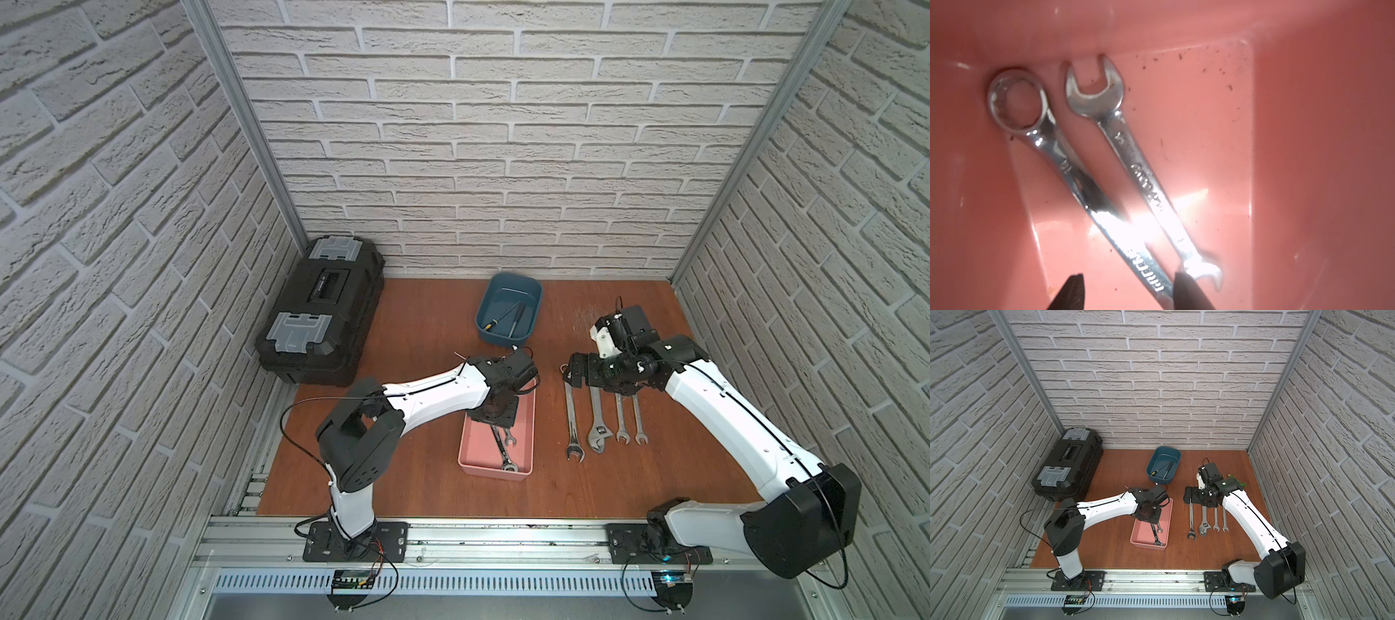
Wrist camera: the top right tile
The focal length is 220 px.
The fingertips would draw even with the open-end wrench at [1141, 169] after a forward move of 4.3 centimetres.
